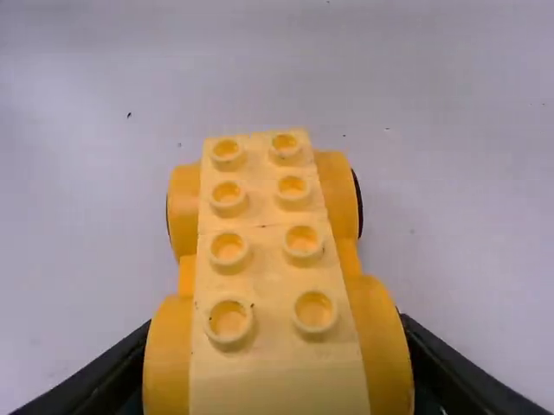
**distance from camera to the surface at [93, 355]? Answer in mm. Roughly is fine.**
The surface at [93, 355] sits about 103 mm away.

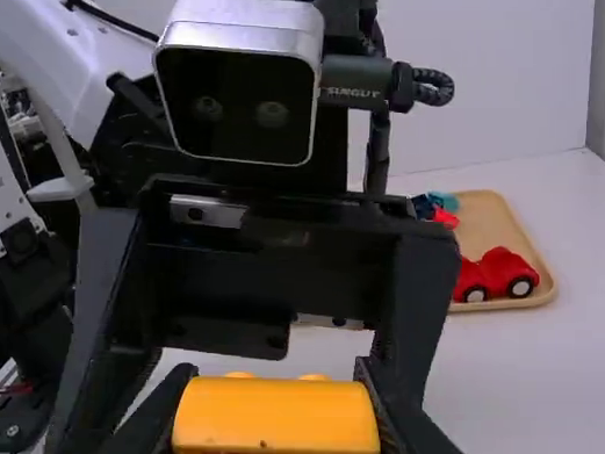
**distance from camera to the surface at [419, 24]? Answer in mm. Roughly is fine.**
The surface at [419, 24] sits about 718 mm away.

